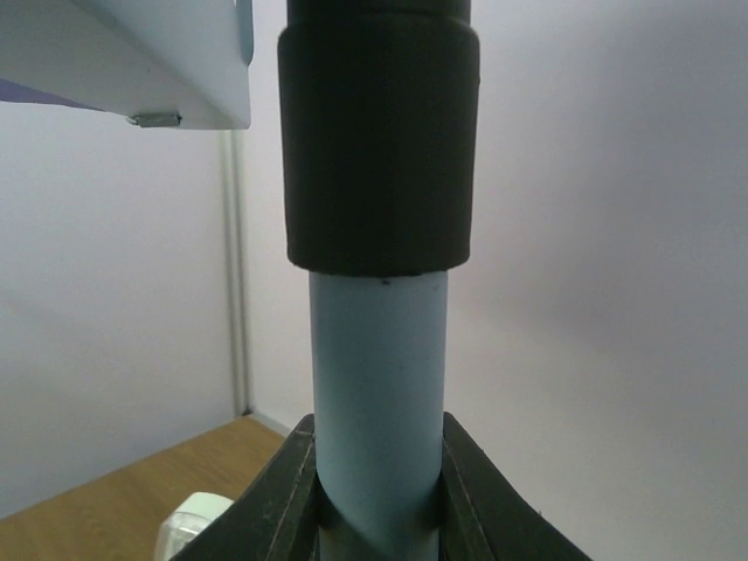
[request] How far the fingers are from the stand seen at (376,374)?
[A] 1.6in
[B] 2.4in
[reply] A
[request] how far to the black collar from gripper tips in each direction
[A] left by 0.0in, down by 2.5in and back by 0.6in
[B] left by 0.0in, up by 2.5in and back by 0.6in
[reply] B
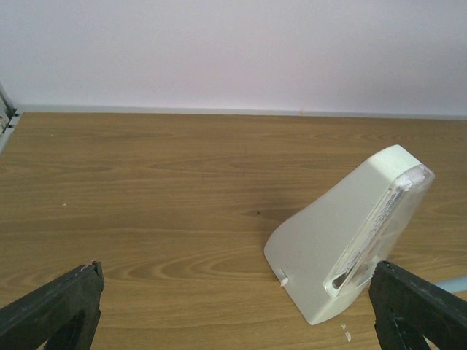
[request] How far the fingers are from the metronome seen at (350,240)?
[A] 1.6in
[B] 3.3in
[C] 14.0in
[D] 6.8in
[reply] D
